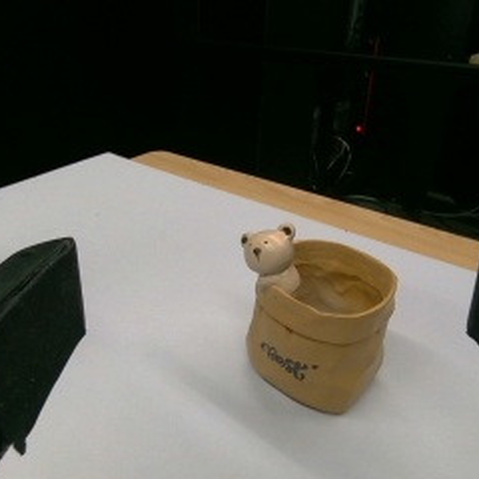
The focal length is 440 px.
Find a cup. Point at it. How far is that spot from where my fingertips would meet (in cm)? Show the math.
Where the fingertips would meet: pixel (270, 264), depth ≈ 11.2 cm
Cup: pixel (324, 326), depth ≈ 21.9 cm
Forward = object depth - fingertip depth = 21.9 - 11.2 = 10.7 cm
Right of the fingertips ≈ 3.6 cm
Down from the fingertips ≈ 3.7 cm
Straight-line distance = sqrt(forward^2 + right^2 + down^2) = sqrt(10.7^2 + 3.6^2 + 3.7^2) = 11.9 cm
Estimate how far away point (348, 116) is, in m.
1.955
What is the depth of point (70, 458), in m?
0.233
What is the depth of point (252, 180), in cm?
61.3
